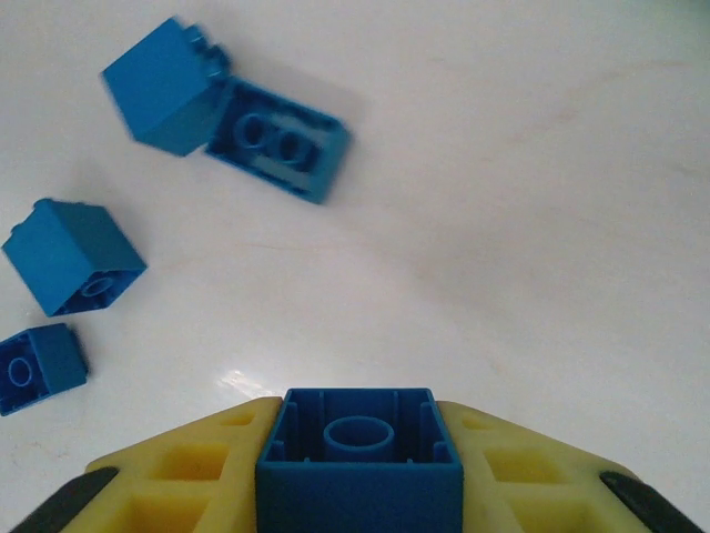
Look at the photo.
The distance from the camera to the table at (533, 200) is 0.163 m.
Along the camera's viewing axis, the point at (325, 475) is 0.065 m out.
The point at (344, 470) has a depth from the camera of 0.065 m.
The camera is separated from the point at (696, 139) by 0.149 m.
